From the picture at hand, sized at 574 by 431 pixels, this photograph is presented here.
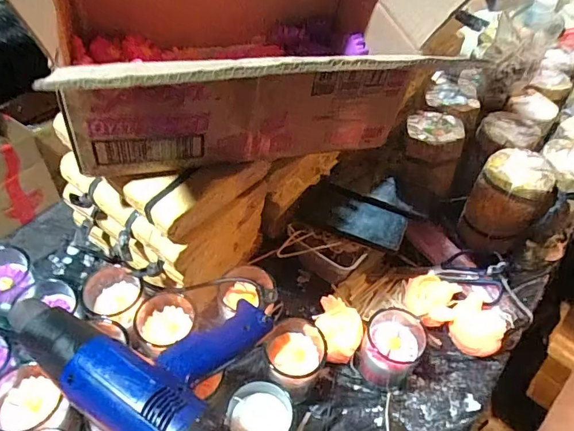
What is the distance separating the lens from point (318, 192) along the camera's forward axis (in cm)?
66.1

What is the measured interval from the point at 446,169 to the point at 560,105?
0.914ft

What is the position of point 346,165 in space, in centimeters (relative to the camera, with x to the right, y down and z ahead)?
(10.3, -8.5, 76.4)

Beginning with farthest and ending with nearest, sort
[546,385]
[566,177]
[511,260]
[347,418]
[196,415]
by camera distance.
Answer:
[546,385] → [511,260] → [566,177] → [347,418] → [196,415]

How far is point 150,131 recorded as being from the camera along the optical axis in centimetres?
43.2

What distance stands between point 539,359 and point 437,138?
0.898m

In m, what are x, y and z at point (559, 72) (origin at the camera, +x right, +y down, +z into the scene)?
(0.507, -0.266, 0.831)

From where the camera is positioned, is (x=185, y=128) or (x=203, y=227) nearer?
(x=185, y=128)

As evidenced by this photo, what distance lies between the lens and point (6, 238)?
1504 mm

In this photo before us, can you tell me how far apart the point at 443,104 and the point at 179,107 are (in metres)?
0.492

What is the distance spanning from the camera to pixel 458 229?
29.37 inches

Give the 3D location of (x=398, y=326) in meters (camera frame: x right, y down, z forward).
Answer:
(0.138, 0.138, 0.552)

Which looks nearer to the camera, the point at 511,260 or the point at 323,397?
the point at 323,397

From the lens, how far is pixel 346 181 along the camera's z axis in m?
0.790

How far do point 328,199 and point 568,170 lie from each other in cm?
34.9

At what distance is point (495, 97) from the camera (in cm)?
75.8

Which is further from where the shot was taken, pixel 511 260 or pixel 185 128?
pixel 511 260

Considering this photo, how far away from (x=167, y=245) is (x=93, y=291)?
0.154 m

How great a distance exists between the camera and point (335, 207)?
0.651 meters

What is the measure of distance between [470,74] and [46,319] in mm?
773

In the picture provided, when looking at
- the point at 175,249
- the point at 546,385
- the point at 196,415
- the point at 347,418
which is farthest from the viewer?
the point at 546,385

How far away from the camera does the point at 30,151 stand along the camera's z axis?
56.02 inches

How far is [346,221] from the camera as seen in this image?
64.3 centimetres
